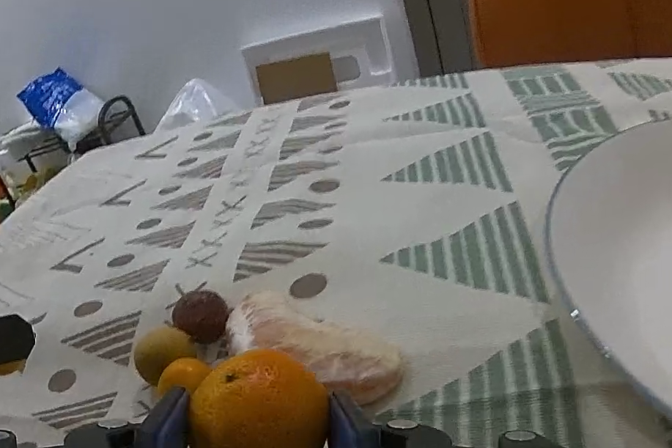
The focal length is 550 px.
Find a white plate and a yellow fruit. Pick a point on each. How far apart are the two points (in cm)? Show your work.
White plate: pixel (634, 213), depth ≈ 19.4 cm
Yellow fruit: pixel (163, 345), depth ≈ 22.8 cm
Offset in the image plane ≈ 20.9 cm
Depth offset = 22.8 - 19.4 = 3.4 cm
Straight-line distance = sqrt(offset in the image plane^2 + depth offset^2) = sqrt(20.9^2 + 3.4^2) = 21.2 cm
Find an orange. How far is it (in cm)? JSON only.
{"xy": [260, 408], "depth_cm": 11.3}
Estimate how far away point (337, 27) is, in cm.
150.3
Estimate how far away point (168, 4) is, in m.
1.603
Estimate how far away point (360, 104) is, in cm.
42.1
